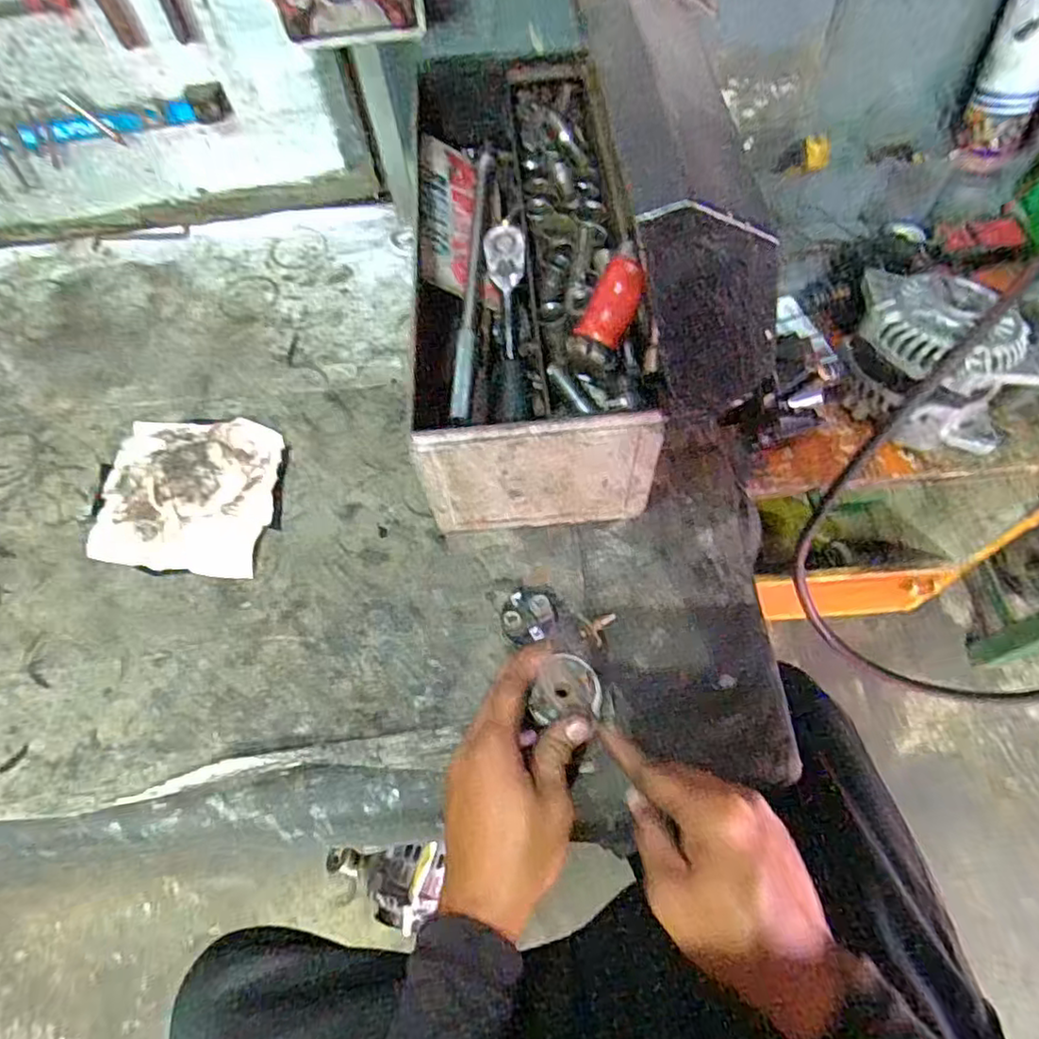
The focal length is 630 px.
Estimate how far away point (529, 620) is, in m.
0.502
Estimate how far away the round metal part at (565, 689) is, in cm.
42.2
